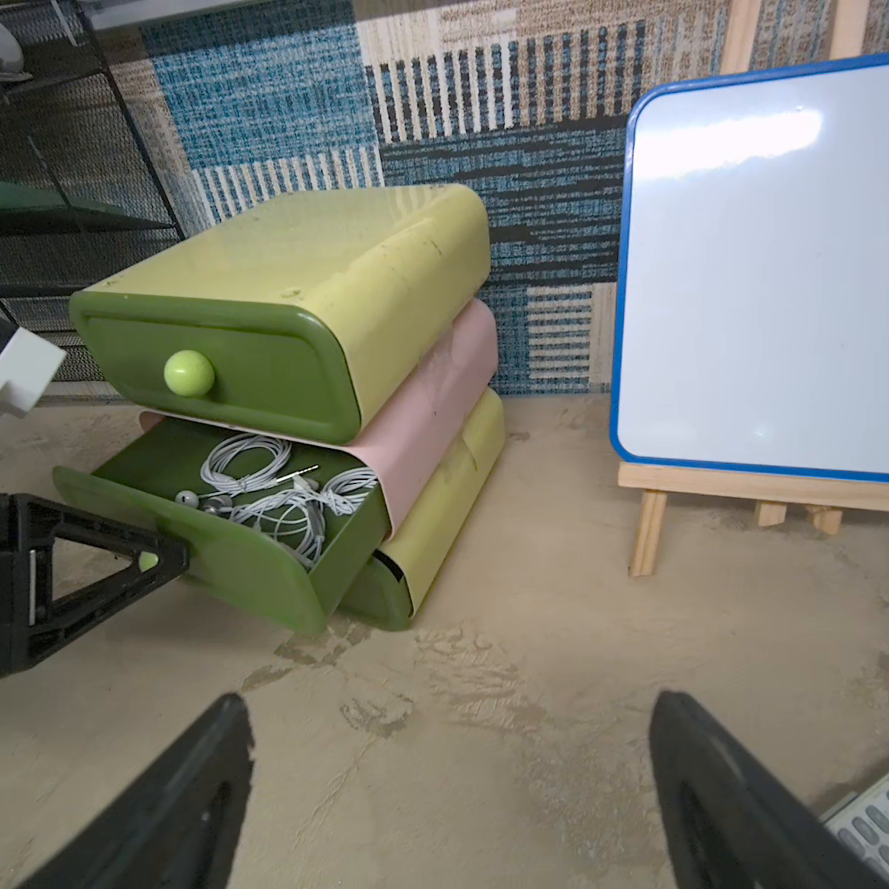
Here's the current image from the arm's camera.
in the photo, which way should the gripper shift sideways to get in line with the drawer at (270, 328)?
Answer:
Left
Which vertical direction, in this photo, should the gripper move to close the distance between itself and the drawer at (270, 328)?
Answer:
Up
